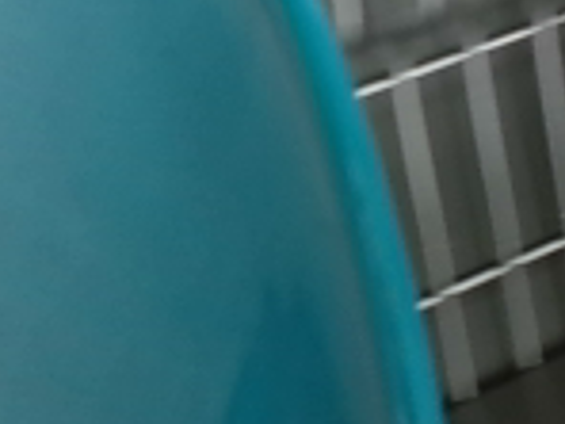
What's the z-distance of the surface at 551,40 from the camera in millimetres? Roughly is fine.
436
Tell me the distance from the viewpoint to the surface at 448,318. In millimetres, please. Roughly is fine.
441
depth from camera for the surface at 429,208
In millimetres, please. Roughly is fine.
432
